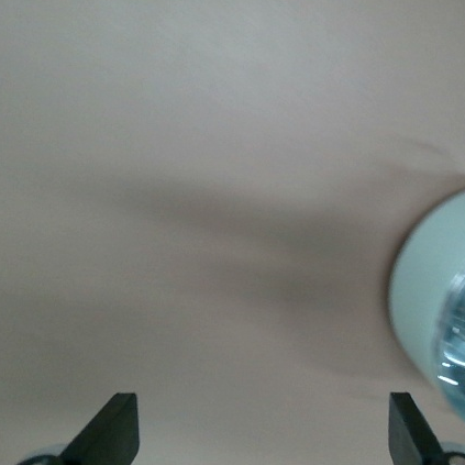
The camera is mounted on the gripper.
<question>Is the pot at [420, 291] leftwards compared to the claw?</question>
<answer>No</answer>
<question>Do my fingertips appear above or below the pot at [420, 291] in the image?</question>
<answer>Below</answer>
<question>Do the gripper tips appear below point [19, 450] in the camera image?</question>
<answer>No</answer>
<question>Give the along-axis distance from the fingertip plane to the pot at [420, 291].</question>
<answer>9.8in</answer>
